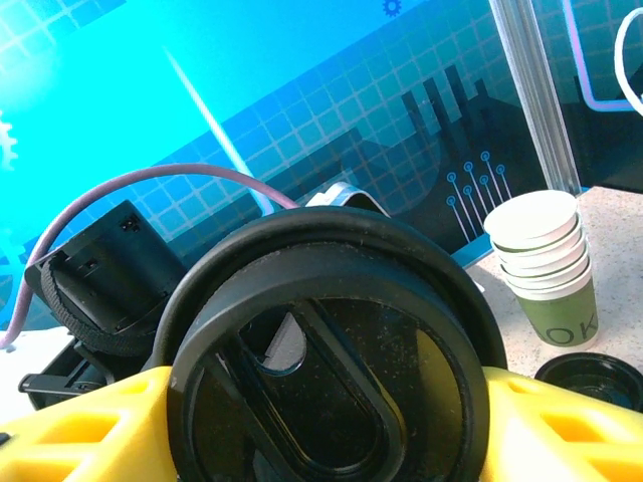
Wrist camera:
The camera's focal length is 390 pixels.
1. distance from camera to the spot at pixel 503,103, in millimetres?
685
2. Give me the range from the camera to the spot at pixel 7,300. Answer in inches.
23.3
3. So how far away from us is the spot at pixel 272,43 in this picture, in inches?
22.6
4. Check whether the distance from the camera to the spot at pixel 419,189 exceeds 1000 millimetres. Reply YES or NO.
NO
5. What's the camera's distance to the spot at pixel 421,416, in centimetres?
8.6
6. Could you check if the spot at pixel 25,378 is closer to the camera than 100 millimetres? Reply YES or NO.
NO
